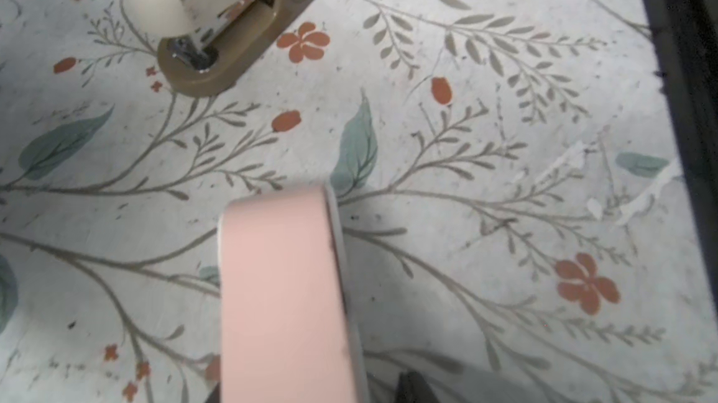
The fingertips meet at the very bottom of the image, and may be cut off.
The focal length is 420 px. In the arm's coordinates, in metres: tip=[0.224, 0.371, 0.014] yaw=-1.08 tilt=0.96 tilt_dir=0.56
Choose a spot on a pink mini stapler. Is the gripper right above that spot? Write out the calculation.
Pink mini stapler: at (291, 342)
Going straight down, the gripper lands at: (317, 396)
Error right in the image ≈ -0.002 m
Error up in the image ≈ 0.008 m
Image right, in the arm's axes = (cos(yaw), sin(yaw)) = (cos(-1.08), sin(-1.08)) = (0.471, -0.882)
Image up, in the arm's axes = (-sin(yaw), cos(yaw)) = (0.882, 0.471)
Move = error right * image right + error up * image up = -0.002 * (0.471, -0.882) + 0.008 * (0.882, 0.471) = (0.006, 0.006) m
New position = tip + move = (0.224, 0.371) + (0.006, 0.006) = (0.230, 0.377) m
Length of the move = sqrt(0.006^2 + 0.006^2) = 0.008 m
Lined up (within 0.02 m)? 0.008 < 0.02, so yes
